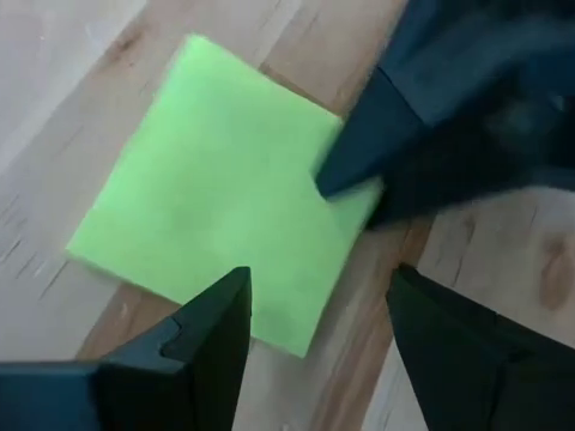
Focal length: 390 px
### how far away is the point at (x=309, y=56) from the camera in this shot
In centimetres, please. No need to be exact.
15 cm

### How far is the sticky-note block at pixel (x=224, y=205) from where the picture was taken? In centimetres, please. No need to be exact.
12 cm

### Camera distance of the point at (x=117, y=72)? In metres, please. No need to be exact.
0.12 m

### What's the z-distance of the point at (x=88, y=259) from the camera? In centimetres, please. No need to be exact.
11 cm

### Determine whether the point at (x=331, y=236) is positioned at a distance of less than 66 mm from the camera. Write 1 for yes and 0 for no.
0

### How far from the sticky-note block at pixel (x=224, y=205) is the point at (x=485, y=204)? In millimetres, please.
107 mm

